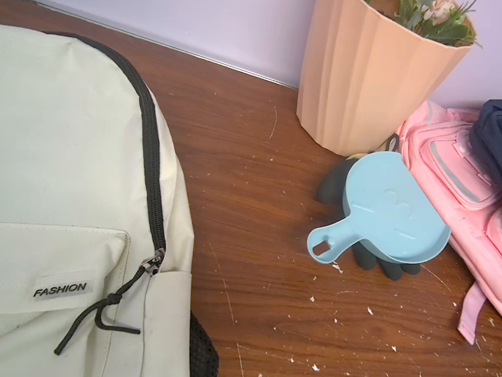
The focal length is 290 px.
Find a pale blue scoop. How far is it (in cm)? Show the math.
Pixel: (393, 218)
Edges: (378, 152), (379, 257)
Apparent size = √((379 - 378)² + (257 - 152)²) = 105 px
True size ≈ 13.6 cm
Distance = focal length · true size / apparent size = 290 · 13.6 / 105 = 37.6 cm
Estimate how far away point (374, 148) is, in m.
0.43
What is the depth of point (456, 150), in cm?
42.9
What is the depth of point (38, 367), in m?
0.19
